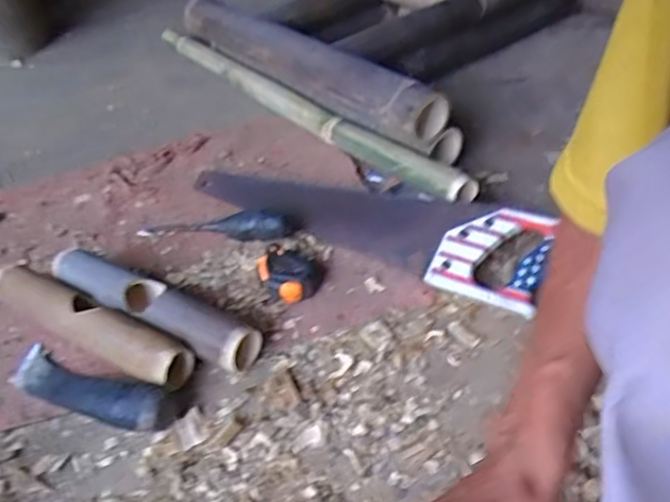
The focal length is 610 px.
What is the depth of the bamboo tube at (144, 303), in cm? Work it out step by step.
Edges: (55, 256), (257, 357)
Real span parallel to the image plane ≈ 25.0 cm
Span in pixels = √((257 − 55)² + (357 − 256)²) = 226 px
Depth = focal length × real span ÷ span in pixels = 610 × 25.0 ÷ 226 = 67.5 cm
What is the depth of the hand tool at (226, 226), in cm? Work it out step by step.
Edges: (139, 229), (297, 228)
Real span parallel to the image plane ≈ 20.3 cm
Span in pixels = √((297 − 139)² + (229 − 228)²) = 158 px
Depth = focal length × real span ÷ span in pixels = 610 × 20.3 ÷ 158 = 78.4 cm
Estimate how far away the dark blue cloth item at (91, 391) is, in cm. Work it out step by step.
Edges: (20, 363), (177, 418)
Real span parallel to the image plane ≈ 16.7 cm
Span in pixels = √((177 − 20)² + (418 − 363)²) = 166 px
Depth = focal length × real span ÷ span in pixels = 610 × 16.7 ÷ 166 = 61.4 cm
